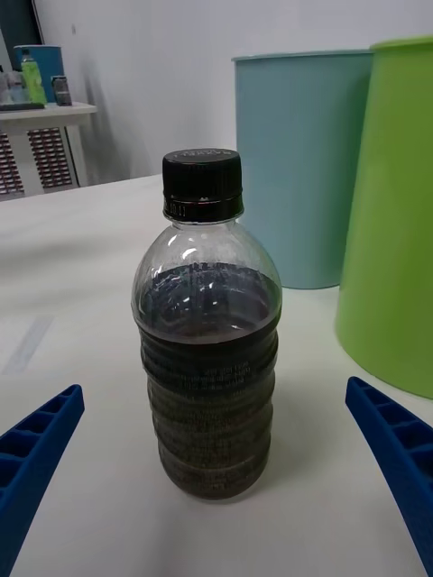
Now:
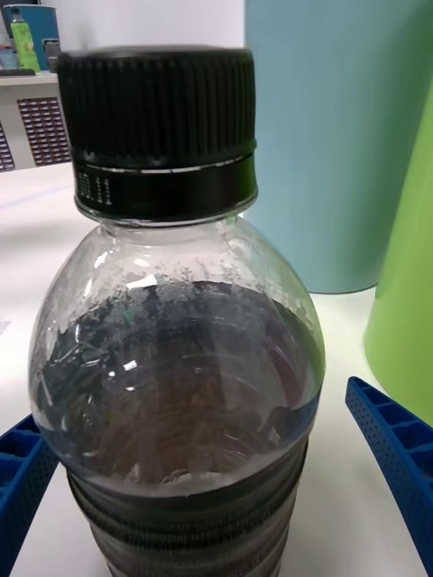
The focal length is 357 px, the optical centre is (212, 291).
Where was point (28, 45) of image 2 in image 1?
[36, 81]
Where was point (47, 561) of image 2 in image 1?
[110, 463]
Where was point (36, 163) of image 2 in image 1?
[43, 188]
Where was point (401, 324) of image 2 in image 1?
[354, 304]
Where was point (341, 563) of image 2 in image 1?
[309, 458]
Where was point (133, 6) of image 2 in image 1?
[134, 48]
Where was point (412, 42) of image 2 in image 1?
[353, 107]
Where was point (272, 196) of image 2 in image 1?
[260, 215]
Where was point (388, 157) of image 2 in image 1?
[345, 184]
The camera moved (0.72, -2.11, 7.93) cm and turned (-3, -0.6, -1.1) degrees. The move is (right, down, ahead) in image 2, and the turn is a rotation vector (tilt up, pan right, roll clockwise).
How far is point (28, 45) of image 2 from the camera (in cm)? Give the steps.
Same point in image 1: (36, 81)
Lens distortion: too large to triangulate
Depth ≈ 138.2 cm
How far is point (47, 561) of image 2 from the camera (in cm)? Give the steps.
Same point in image 1: (110, 463)
Lens distortion: too large to triangulate
Depth ≈ 15.5 cm
